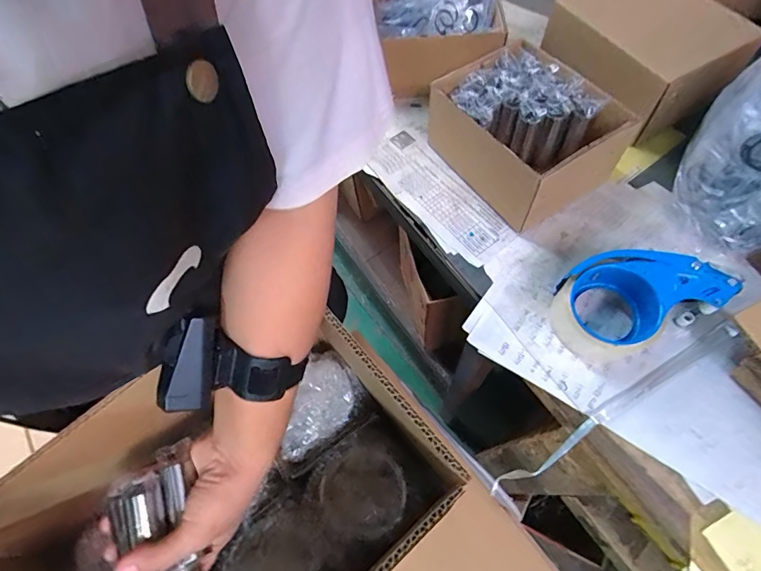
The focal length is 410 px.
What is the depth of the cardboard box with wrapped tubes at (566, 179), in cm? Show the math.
Endpoints: (466, 64), (592, 190)
Actual size ≈ 21.5 cm
Size in the image = √((592 − 466)² + (190 − 64)²) = 178 px
Depth = focal length × actual size ÷ size in the image = 410 × 21.5 ÷ 178 = 49.5 cm
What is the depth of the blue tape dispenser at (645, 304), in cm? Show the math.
Endpoints: (559, 341), (711, 264)
Actual size ≈ 17.0 cm
Size in the image = √((711 − 559)² + (341 − 264)²) = 170 px
Depth = focal length × actual size ÷ size in the image = 410 × 17.0 ÷ 170 = 41.0 cm
